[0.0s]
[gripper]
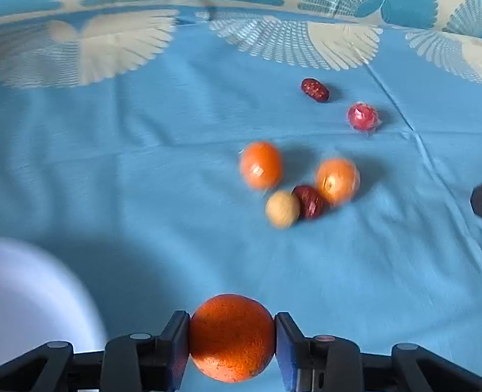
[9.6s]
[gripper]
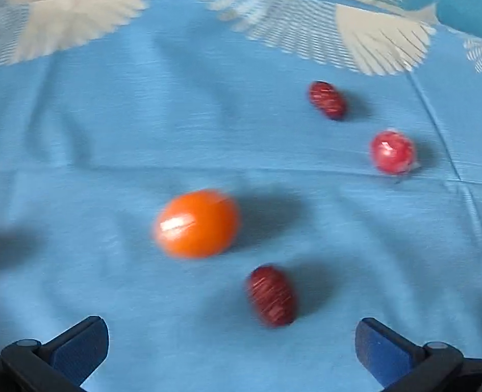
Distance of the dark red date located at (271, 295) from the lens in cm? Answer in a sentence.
I'd say 17.4 centimeters.
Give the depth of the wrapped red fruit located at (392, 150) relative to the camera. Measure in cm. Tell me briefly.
Maybe 23.3 centimeters.
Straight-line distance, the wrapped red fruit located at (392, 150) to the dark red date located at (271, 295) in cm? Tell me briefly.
approx 12.8 centimeters
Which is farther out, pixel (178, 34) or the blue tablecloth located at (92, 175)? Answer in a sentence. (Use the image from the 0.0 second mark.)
Pixel (178, 34) is farther.
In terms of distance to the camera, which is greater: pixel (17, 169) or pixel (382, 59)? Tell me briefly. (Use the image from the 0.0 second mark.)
pixel (382, 59)
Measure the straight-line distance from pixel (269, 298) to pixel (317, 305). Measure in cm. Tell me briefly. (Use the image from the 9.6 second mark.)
Estimated: 3.3 centimeters.
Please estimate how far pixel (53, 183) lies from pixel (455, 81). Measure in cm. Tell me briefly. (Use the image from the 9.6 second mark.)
36.9 centimeters
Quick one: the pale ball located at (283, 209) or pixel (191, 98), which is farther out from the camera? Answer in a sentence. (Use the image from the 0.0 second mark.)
Pixel (191, 98) is further.
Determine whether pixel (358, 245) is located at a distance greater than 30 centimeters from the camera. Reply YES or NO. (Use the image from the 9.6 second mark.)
NO
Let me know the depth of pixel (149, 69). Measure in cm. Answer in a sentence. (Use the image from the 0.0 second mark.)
It's about 40.1 centimeters away.
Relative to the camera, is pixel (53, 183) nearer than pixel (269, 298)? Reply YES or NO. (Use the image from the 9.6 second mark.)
NO
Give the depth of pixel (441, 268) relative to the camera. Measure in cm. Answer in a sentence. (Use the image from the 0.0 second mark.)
Pixel (441, 268) sits about 29.4 centimeters away.
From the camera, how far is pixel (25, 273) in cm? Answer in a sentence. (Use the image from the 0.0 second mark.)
It's roughly 22.7 centimeters from the lens.
